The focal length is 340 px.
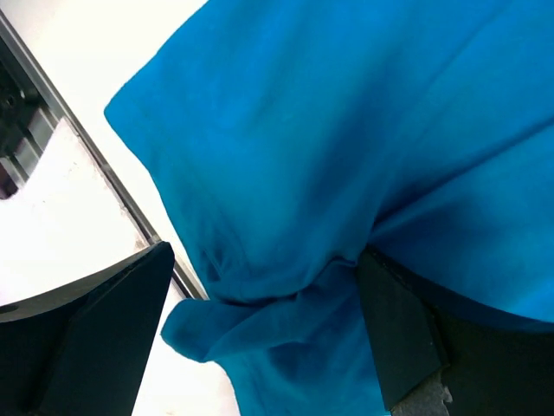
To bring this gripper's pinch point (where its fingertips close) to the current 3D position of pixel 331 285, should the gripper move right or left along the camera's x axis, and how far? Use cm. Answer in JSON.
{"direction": "right", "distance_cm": 3.0}

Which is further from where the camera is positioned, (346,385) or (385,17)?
(346,385)

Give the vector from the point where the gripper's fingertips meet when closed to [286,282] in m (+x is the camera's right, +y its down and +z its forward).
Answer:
(0.011, 0.014, 0.001)

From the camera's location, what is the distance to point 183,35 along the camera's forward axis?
0.484ft

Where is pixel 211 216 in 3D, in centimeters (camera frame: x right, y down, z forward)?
(-3.2, 0.1, 16.7)

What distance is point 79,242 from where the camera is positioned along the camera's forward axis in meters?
0.230

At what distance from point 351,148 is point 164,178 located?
0.099 meters

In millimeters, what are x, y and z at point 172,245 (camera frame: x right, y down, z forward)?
(-61, 19, 197)

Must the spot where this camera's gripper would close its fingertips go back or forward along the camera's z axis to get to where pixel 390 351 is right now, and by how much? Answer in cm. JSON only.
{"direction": "back", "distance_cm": 4.5}

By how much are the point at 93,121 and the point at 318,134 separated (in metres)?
0.143

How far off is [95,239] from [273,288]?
5.37 inches

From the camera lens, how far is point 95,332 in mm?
87

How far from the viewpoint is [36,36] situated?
0.199 m

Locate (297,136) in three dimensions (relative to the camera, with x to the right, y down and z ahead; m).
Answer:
(0.008, -0.030, 0.134)

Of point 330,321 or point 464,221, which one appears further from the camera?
point 330,321

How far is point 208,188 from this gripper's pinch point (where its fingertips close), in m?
0.041

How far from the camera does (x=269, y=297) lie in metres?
0.157

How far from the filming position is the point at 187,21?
0.144m

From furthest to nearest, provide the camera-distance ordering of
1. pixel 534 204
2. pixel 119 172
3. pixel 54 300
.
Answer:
pixel 119 172 → pixel 534 204 → pixel 54 300

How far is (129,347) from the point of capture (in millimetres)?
107

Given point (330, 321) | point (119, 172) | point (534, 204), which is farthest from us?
point (119, 172)

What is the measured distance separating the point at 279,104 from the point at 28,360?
111mm

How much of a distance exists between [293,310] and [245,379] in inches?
2.42

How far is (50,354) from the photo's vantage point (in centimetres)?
7.0

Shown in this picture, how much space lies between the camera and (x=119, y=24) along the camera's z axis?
172 mm

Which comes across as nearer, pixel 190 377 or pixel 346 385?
pixel 346 385

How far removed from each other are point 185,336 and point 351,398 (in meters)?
0.083
